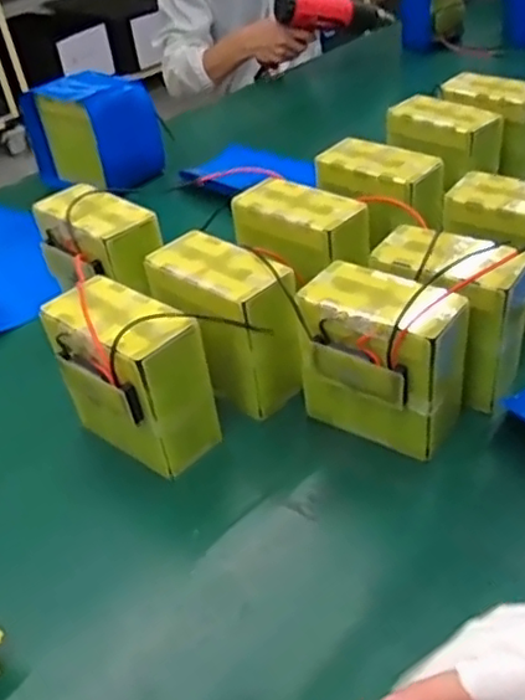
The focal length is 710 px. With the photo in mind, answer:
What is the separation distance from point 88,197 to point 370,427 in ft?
1.41

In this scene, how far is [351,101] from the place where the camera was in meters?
1.83

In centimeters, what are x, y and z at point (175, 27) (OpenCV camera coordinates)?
(-19.5, -74.1, 172.9)

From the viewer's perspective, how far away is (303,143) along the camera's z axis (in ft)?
6.20

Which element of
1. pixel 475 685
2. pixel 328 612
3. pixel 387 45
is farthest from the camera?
pixel 387 45

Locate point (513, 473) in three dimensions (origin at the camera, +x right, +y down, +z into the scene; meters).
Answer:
(0.235, 0.116, 0.645)

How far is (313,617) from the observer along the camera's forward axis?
1.796 feet

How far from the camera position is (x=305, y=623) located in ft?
1.78

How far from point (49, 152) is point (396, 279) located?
816 mm

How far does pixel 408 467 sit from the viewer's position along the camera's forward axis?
67.4cm

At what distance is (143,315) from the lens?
0.65 m

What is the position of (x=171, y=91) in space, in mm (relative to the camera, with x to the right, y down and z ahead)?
(-220, -639, 1847)

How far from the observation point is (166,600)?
0.57 m

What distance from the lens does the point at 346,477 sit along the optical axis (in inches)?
26.42

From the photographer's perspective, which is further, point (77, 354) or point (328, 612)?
point (77, 354)

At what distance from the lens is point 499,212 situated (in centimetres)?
74.7

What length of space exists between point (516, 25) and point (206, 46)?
0.73m

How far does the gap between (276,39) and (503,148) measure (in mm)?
801

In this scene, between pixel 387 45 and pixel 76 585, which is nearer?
pixel 76 585

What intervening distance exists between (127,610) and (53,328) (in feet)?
0.86

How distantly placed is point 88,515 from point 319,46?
1.63 meters

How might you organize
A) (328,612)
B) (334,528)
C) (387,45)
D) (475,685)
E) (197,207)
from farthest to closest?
(387,45) > (197,207) > (334,528) > (328,612) > (475,685)

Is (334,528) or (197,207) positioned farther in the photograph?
(197,207)
